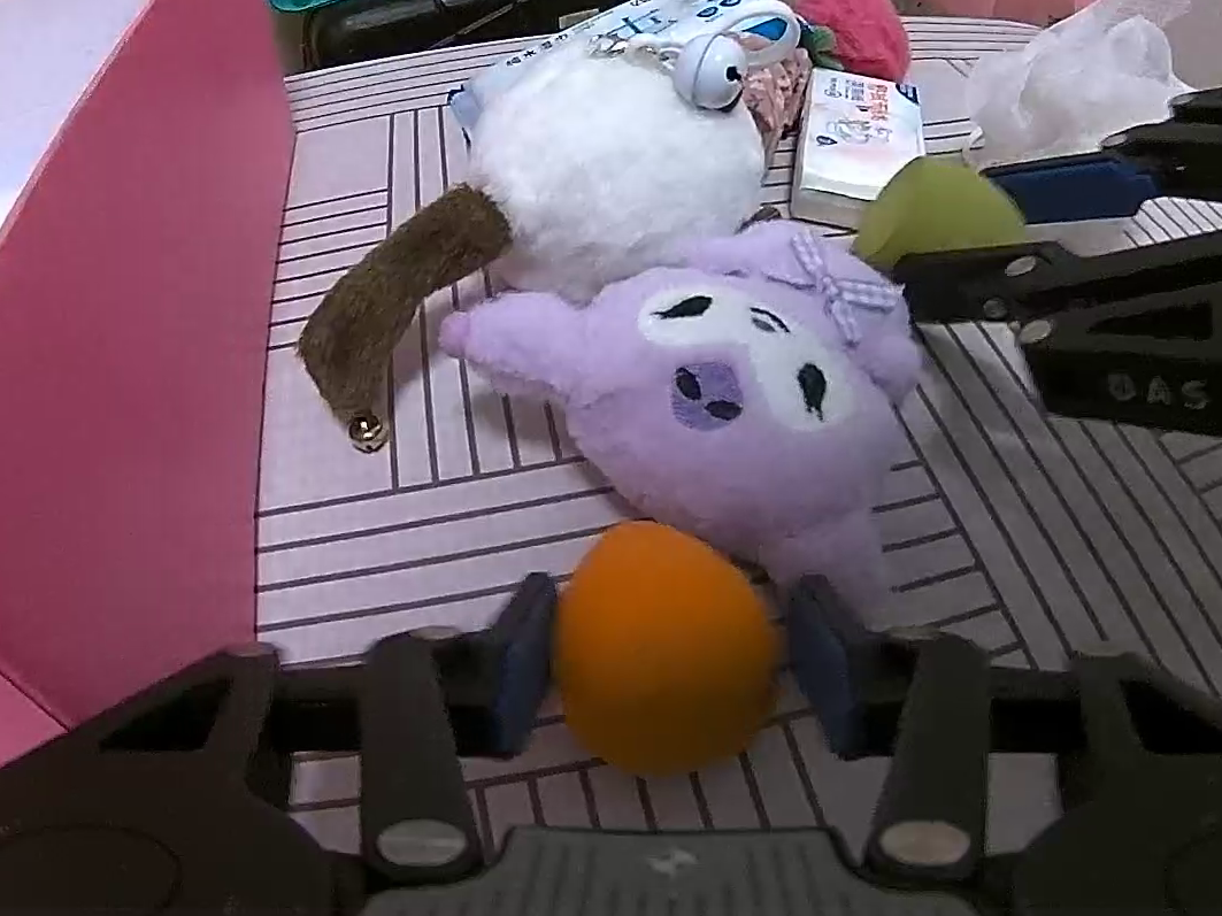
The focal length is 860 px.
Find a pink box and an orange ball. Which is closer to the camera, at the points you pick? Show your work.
Pink box: at (40, 164), depth ≈ 10.2 cm
Orange ball: at (667, 641), depth ≈ 12.8 cm
Comparison: 10.2 < 12.8
Closer to the camera: pink box
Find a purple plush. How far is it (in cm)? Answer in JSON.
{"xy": [730, 387], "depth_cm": 17.0}
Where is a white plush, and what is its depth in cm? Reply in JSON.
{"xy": [602, 170], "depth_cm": 19.6}
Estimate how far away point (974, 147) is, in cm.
30.1
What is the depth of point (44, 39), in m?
0.24
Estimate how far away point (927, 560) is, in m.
0.18
